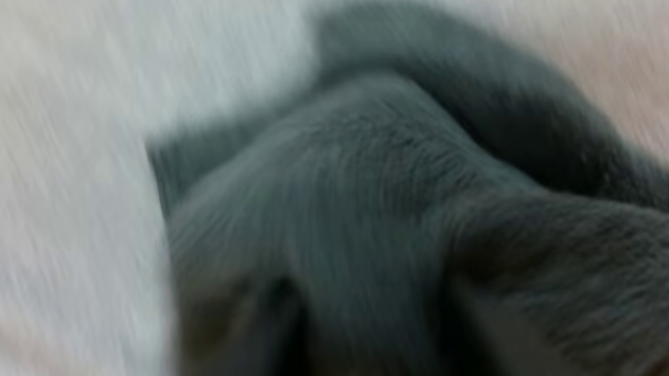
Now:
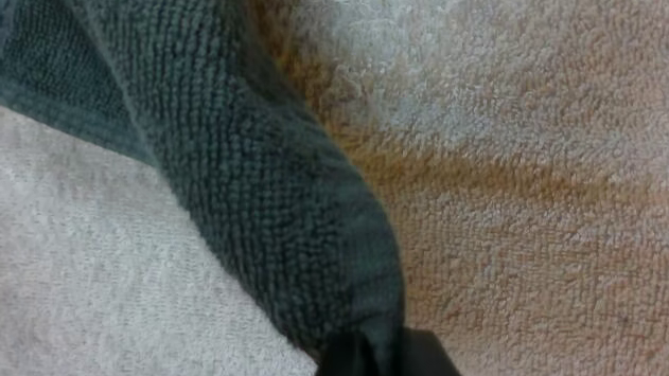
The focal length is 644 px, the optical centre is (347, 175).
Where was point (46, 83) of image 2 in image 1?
out of view
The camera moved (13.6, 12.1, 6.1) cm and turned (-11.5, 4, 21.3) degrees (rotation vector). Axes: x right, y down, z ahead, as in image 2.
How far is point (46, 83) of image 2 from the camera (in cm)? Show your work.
In image 1: out of view, so can't triangulate
Estimated depth ~ 18.5 cm
